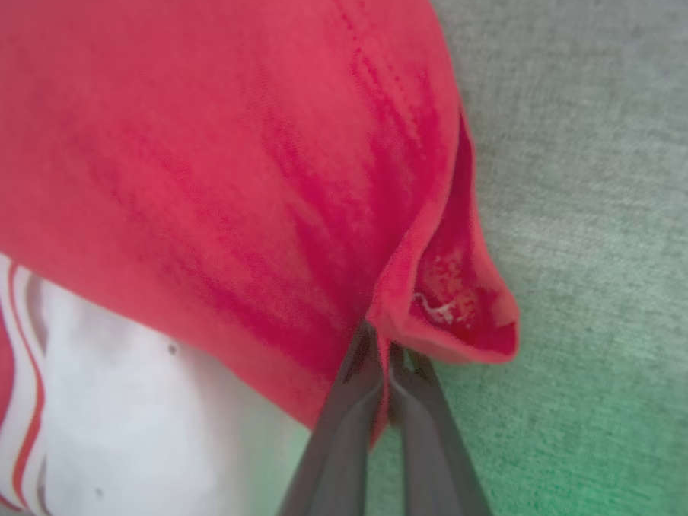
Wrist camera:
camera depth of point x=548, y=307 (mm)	82
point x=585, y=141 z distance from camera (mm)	75
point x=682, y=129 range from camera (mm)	67
